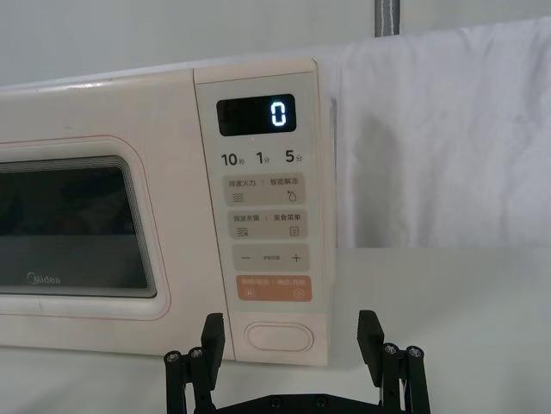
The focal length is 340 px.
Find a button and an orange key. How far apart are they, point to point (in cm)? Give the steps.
Button: pixel (279, 336), depth ~ 27.6 cm
Orange key: pixel (275, 288), depth ~ 26.1 cm
Gap in the image plane ~ 4.3 cm
Depth gap = 27.6 - 26.1 = 1.5 cm
Total distance = sqrt(gap in the image plane**2 + depth gap**2) = sqrt(4.3**2 + 1.5**2) = 4.6 cm
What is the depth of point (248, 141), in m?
0.227
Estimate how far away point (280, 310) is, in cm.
26.7
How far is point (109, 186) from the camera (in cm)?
26.2
